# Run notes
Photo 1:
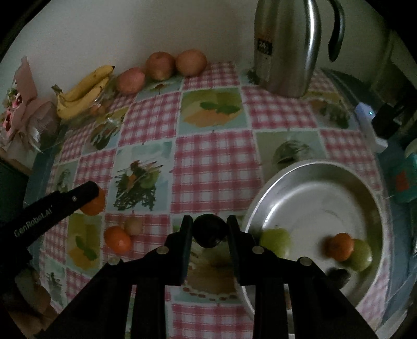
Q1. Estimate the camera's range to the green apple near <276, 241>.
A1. 14.6 centimetres

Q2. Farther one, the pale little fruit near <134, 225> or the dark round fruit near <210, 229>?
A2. the pale little fruit

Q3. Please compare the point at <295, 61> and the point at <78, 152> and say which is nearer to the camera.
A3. the point at <295, 61>

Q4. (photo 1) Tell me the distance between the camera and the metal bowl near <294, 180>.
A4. 18.0 centimetres

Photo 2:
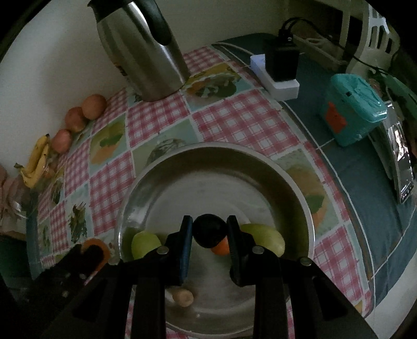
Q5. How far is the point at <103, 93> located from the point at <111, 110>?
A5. 8.6 centimetres

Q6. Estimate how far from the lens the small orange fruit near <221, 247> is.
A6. 14.7 centimetres

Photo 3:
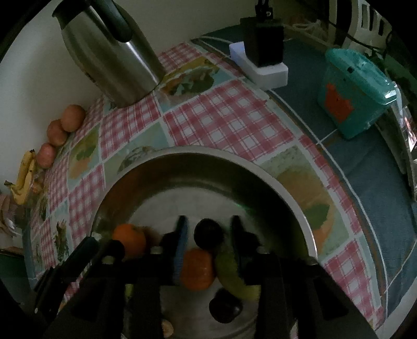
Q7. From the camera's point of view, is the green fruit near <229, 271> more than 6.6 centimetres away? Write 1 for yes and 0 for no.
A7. 1

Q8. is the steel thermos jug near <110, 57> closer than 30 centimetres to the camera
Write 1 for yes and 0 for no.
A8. 1

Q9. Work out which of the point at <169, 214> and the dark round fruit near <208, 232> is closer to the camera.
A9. the dark round fruit near <208, 232>

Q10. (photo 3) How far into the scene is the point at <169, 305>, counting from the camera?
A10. 12.8 centimetres

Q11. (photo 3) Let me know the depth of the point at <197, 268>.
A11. 10.6 centimetres

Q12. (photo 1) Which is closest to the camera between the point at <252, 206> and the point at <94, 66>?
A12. the point at <252, 206>

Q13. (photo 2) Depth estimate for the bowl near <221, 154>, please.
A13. 18.7 centimetres

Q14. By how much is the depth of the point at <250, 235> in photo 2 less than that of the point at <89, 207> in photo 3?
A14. 10.4 centimetres

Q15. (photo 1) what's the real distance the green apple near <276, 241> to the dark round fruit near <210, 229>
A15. 8.0 centimetres

